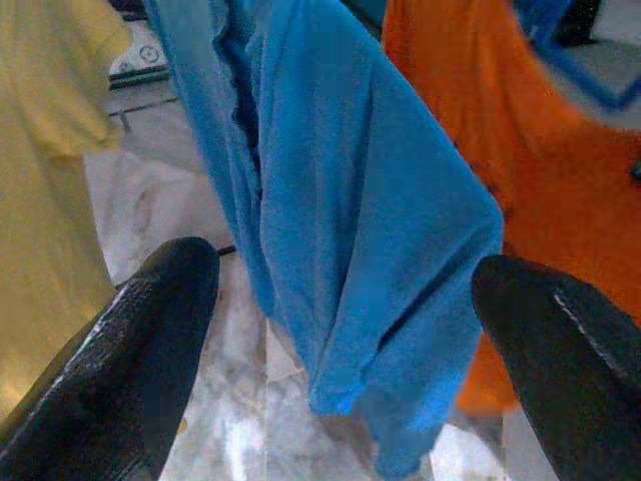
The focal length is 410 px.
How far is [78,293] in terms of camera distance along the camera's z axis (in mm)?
391

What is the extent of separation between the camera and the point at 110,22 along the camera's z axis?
1.251 ft

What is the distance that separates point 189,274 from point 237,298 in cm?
88.4

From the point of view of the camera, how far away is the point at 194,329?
0.272 feet

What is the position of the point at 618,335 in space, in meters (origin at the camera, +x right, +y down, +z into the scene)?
(0.046, 0.015, 0.063)

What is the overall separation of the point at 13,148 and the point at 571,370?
38.9 centimetres

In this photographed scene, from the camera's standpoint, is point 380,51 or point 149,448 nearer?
point 149,448

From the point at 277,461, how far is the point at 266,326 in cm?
27.3

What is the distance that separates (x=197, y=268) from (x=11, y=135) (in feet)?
1.070

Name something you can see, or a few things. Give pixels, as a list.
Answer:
- blue shirt [341, 201]

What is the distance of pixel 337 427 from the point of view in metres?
0.785

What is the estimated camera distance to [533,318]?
7.7cm

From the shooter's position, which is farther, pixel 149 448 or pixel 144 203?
pixel 144 203

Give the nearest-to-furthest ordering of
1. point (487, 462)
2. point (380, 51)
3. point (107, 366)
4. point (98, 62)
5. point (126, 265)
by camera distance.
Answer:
point (107, 366) → point (380, 51) → point (98, 62) → point (487, 462) → point (126, 265)

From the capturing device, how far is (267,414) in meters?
0.788

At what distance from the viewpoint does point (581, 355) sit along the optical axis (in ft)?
0.210

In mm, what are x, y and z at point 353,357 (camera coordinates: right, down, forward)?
(19, 79, 271)

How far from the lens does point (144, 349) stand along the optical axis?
0.203 ft
